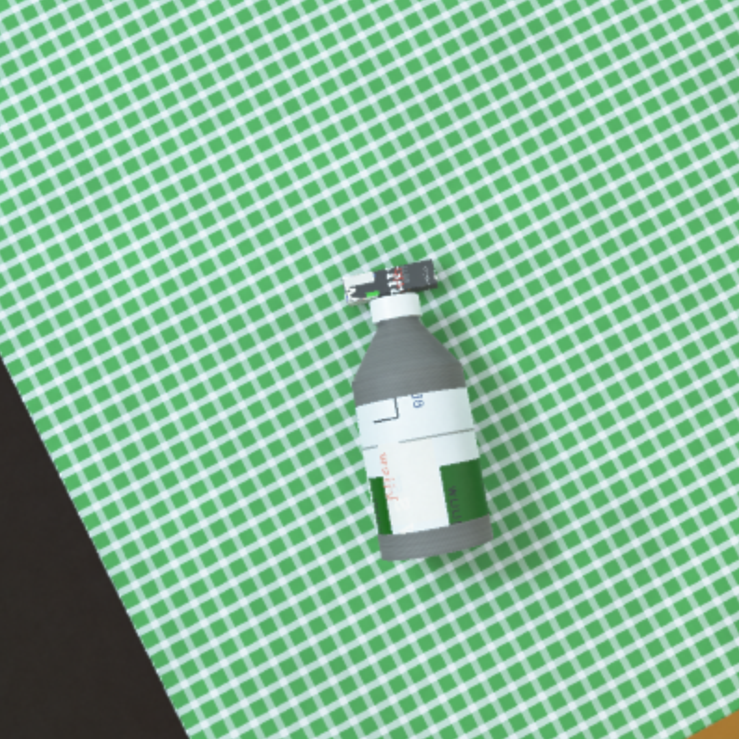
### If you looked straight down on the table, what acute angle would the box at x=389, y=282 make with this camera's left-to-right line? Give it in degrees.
Approx. 12°

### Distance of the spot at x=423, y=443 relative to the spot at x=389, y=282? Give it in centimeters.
Approx. 12 cm

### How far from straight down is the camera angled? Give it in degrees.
Approx. 7°

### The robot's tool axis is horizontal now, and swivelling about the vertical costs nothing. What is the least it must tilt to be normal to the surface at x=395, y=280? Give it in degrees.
Approx. 89°

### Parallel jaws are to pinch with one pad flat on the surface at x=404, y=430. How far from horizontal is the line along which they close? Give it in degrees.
Approx. 81°

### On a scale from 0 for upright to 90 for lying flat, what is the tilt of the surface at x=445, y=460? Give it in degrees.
Approx. 64°

